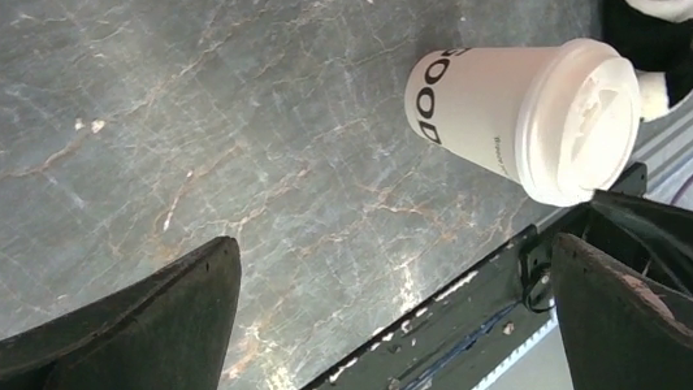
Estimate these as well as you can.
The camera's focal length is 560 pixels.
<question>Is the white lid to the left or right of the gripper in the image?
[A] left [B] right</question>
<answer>B</answer>
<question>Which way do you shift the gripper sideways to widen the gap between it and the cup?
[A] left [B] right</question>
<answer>A</answer>
